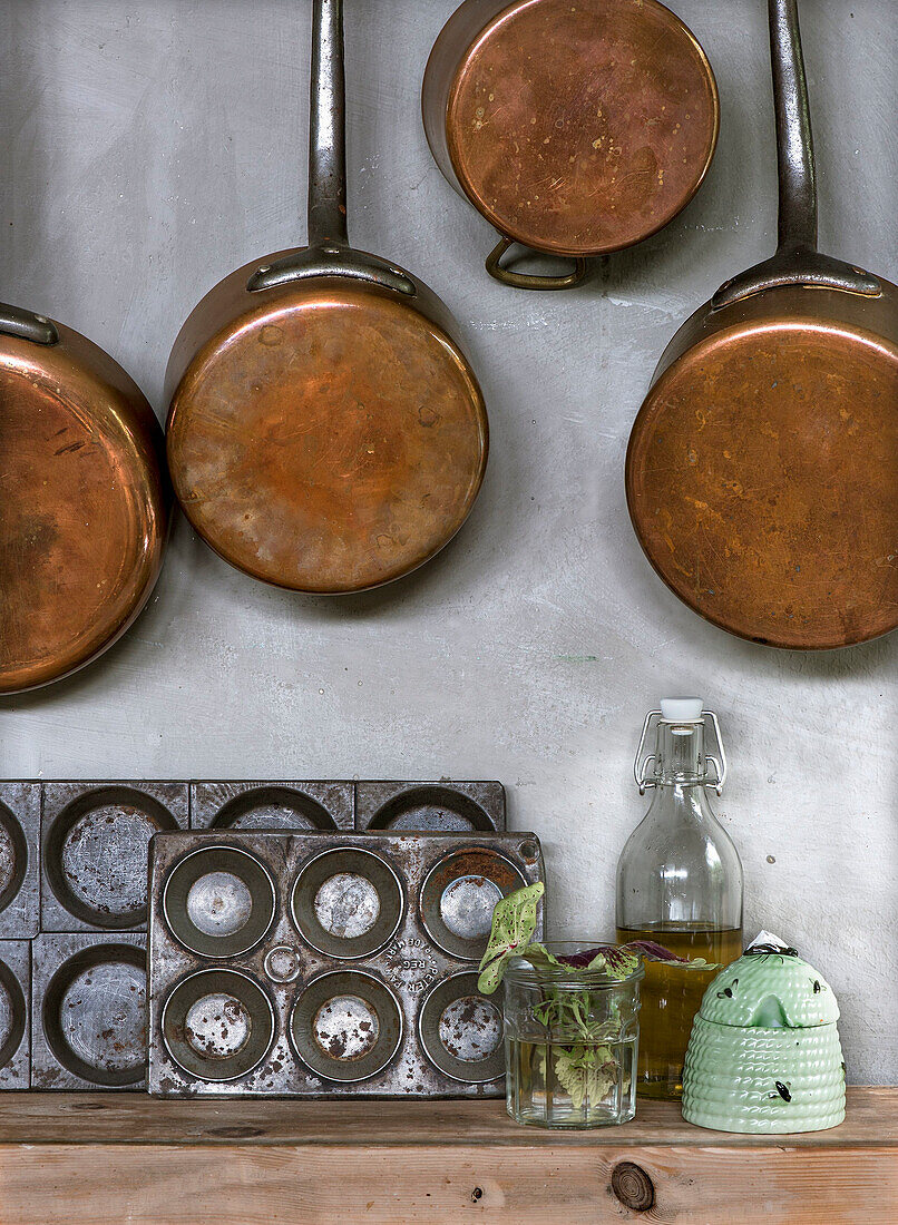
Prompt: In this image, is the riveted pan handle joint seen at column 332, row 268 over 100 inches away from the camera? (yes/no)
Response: no

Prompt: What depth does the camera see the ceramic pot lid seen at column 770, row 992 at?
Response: Looks like 43.0 inches.

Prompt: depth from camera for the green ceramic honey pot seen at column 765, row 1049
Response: It's about 42.4 inches away.

